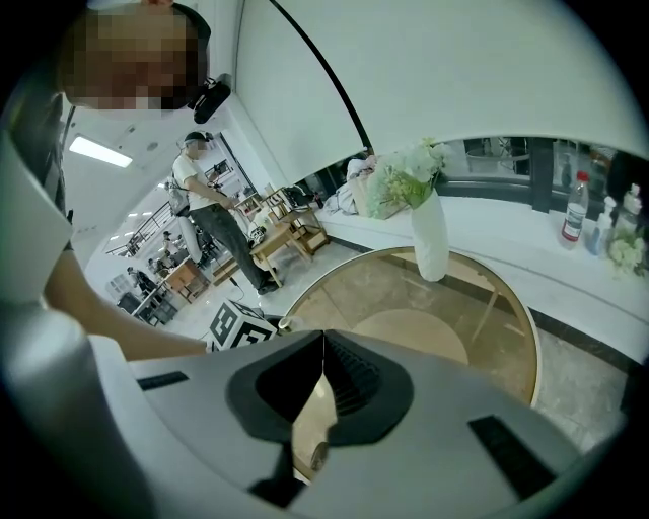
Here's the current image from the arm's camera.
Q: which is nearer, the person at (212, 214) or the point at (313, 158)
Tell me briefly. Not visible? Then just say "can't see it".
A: Looks like the person at (212, 214).
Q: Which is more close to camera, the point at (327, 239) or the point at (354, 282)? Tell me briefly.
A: The point at (354, 282) is closer.
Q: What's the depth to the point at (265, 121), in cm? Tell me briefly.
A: Estimated at 150 cm.
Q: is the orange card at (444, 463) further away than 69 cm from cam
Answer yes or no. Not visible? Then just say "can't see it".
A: can't see it
